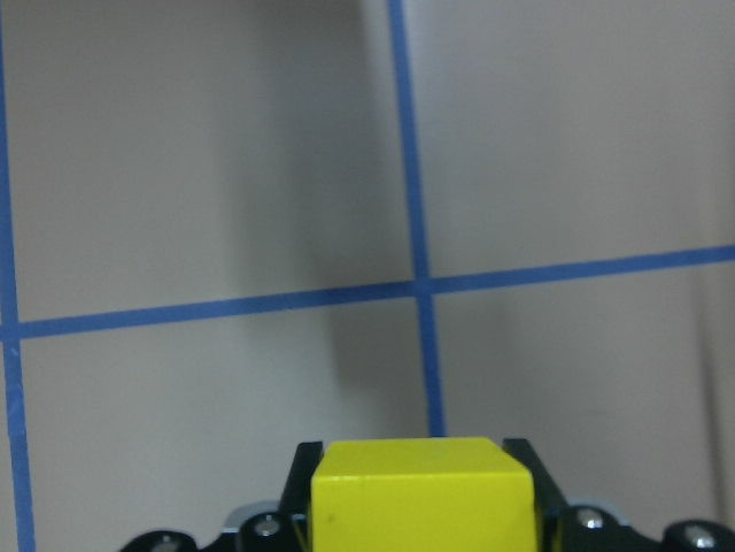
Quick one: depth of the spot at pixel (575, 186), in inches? 12.7
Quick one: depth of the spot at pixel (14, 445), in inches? 11.9
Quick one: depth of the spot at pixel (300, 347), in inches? 12.3
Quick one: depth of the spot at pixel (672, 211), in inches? 12.8
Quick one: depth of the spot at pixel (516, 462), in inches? 5.3
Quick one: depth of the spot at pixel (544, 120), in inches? 12.8
